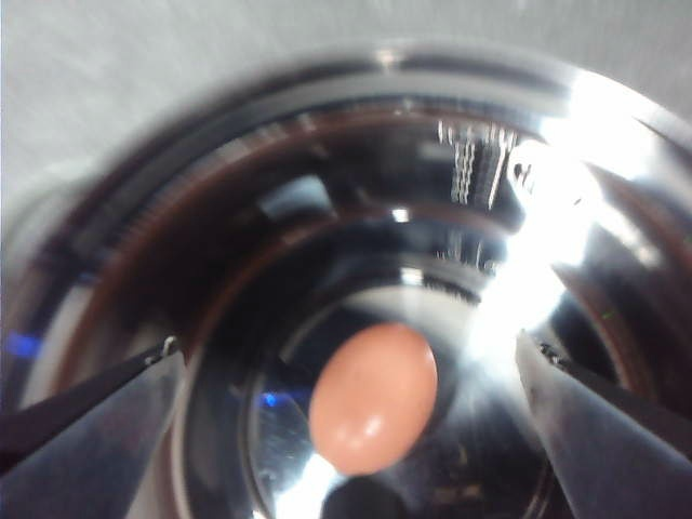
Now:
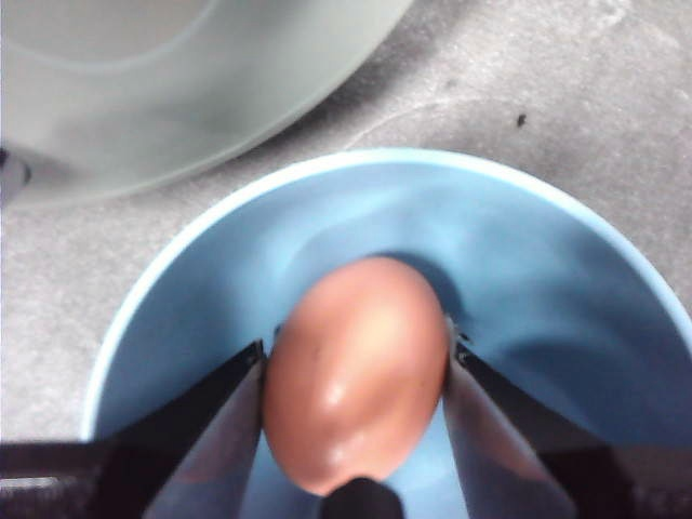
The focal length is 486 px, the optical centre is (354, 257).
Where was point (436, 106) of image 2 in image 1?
out of view
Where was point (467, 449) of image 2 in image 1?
on the gripper
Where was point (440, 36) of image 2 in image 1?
out of view
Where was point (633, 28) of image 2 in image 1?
out of view
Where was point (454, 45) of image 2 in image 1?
out of view
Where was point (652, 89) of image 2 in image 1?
out of view
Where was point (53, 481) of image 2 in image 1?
on the gripper
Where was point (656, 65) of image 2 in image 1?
out of view
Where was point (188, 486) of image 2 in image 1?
on the gripper
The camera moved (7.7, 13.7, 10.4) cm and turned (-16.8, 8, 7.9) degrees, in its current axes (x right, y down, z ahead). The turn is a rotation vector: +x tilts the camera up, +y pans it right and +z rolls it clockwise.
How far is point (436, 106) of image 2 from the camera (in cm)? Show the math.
In image 1: out of view, so can't triangulate
Estimated depth: about 15.0 cm
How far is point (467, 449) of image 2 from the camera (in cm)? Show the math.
In image 1: it moves with the camera, so can't triangulate
Estimated depth: about 10.8 cm
